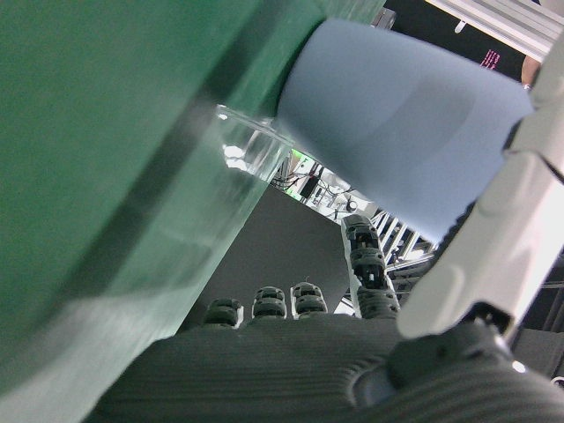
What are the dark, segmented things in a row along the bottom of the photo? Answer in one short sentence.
They are the fingers of a robotic hand.
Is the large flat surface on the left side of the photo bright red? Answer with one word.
No
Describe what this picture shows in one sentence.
A robotic hand with dark segmented fingers and a white thumb-side part is near a clear object and a pale blue rounded object by a green surface, with cables and equipment in the background.
How much distance separates the camera from the point located at (405, 133)? Tell me briefly.
The depth is 138 mm.
Is it the case that the surface at (526, 224) lies farther from the camera than the surface at (221, 87)?
No.
